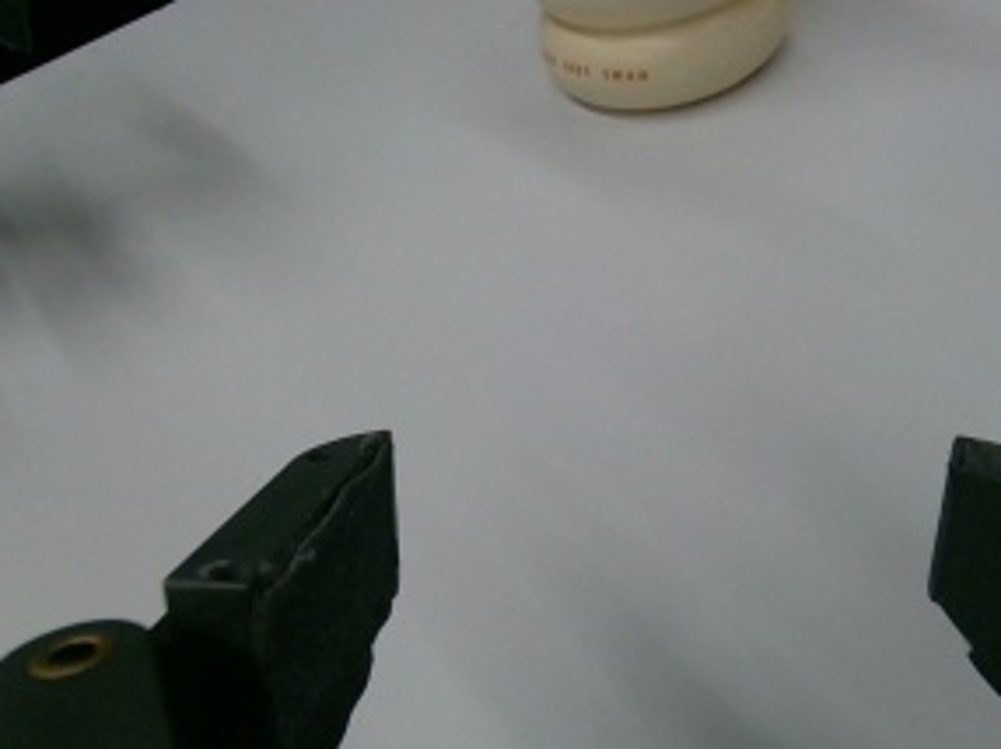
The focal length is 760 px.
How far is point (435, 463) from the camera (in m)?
0.214
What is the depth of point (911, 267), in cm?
22.1
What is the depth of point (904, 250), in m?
0.226
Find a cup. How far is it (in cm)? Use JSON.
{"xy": [663, 54], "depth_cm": 27.5}
